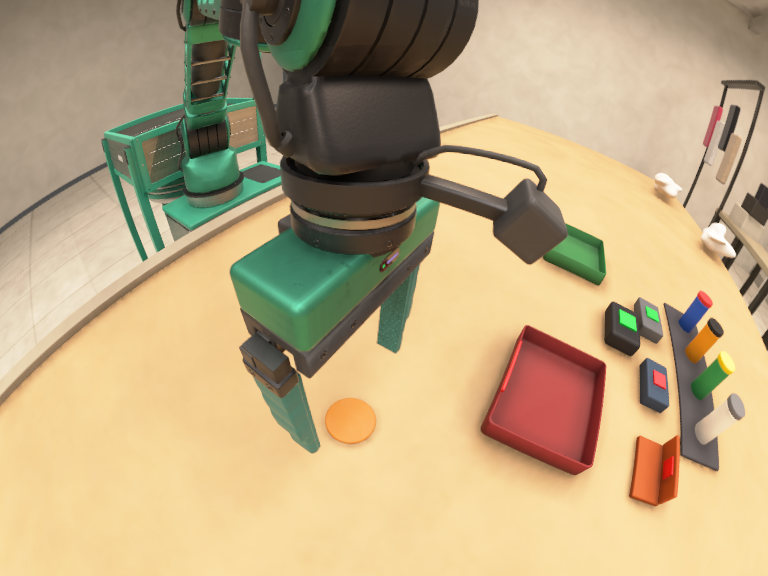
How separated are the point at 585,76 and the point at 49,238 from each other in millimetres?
7149

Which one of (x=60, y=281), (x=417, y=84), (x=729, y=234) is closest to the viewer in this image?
(x=417, y=84)

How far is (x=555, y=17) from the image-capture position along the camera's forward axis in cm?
279.2

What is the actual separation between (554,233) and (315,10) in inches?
4.45

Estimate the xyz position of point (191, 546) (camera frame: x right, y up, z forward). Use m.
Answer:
(-0.201, -0.270, 0.197)

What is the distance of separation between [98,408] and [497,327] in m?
0.625

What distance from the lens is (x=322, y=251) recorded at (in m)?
0.136

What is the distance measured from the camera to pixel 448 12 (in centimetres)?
7.5

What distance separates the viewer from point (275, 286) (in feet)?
0.384

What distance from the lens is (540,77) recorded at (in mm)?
3528

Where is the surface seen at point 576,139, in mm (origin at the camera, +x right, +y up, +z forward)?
(2985, 2303, 3774)

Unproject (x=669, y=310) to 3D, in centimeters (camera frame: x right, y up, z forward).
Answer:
(68.5, -5.4, 51.8)

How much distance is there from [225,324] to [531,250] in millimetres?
441

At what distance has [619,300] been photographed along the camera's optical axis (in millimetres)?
542

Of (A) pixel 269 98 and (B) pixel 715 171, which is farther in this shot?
(B) pixel 715 171

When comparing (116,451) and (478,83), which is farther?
(478,83)

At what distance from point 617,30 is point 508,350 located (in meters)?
5.262

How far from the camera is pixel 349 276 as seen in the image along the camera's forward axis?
13.0 centimetres

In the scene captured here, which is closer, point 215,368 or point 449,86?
point 215,368

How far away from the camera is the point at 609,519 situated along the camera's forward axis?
23.2cm

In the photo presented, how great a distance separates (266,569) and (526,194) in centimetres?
36.7

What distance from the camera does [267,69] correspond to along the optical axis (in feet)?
18.660

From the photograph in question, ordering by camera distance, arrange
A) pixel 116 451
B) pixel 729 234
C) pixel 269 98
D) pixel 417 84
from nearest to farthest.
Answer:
pixel 269 98, pixel 417 84, pixel 116 451, pixel 729 234
